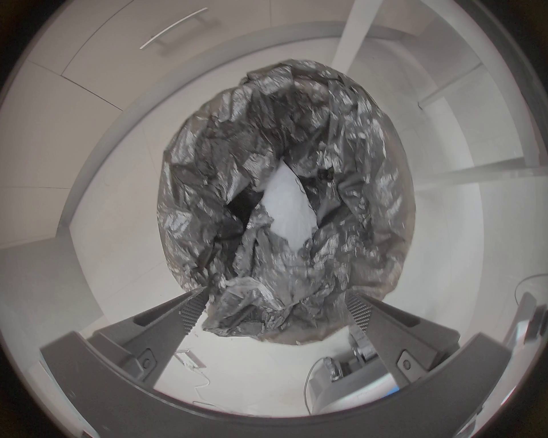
the surface at x=222, y=316 camera distance (centimeters): 10.6
the surface at x=152, y=180 to the surface at x=272, y=190 straight line (centimeters): 39.7
Euclidean the surface at x=376, y=252–the surface at x=222, y=316 (centimeters): 14.8
the surface at x=272, y=190 depth from viewpoint (centimeters): 17.7
the surface at x=374, y=164 / the surface at x=145, y=174 distance (centimeters): 53.1
the surface at x=376, y=252 range from camera (centimeters): 11.8
